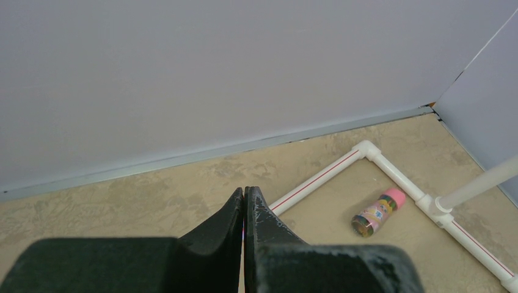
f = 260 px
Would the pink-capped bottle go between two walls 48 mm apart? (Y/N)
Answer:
Y
